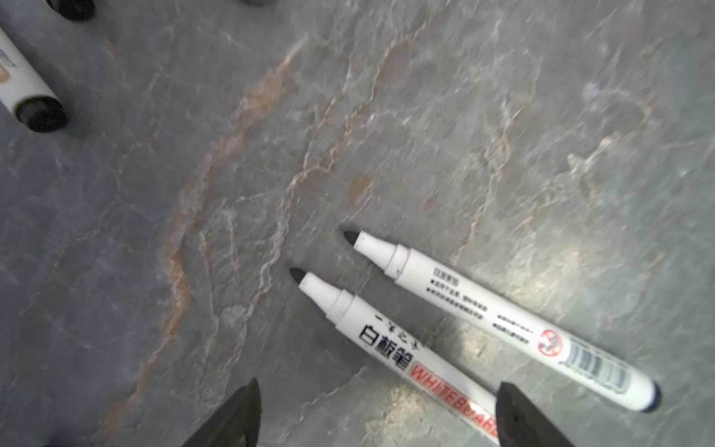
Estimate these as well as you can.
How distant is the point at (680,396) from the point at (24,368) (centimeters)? Estimated: 26.6 centimeters.
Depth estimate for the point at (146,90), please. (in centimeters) 12.3 centimeters from the camera.
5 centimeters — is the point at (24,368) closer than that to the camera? no
